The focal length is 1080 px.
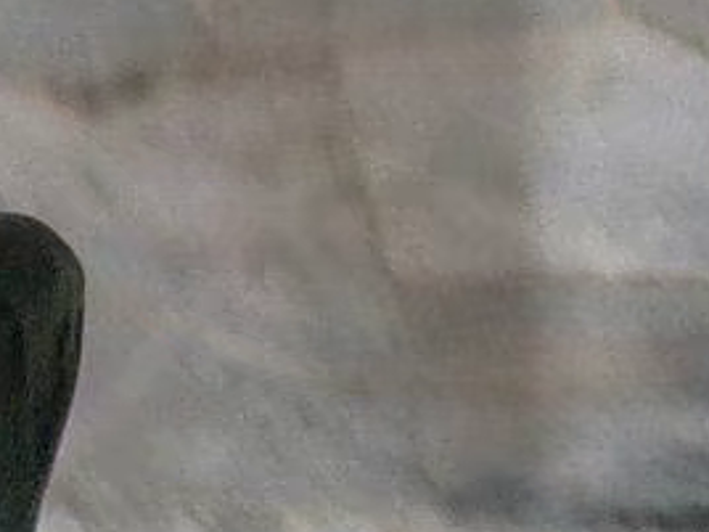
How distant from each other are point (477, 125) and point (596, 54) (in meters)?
0.08

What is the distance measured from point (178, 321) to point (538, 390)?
0.743 ft

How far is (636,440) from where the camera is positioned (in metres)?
0.61

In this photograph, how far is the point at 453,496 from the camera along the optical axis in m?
0.65

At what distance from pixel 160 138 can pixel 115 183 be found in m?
0.04

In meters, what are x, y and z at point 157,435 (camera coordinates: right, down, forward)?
(-0.127, 0.108, 0.688)

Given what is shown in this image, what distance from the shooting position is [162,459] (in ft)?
2.26

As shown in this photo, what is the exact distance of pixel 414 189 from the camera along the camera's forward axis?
2.070 ft

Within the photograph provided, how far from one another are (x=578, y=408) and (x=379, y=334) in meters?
0.12

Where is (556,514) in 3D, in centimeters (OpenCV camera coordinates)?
(11.8, 14.5, 63.1)

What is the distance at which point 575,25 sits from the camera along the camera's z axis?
23.38 inches

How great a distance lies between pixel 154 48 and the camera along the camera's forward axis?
655 millimetres

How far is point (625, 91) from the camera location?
1.946 ft

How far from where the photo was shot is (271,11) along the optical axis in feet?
2.08

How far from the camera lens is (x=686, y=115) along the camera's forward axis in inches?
23.10

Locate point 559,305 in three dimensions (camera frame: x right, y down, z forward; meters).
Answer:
(0.118, 0.022, 0.620)

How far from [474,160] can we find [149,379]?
250 millimetres

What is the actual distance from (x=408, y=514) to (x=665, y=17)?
32.7 centimetres
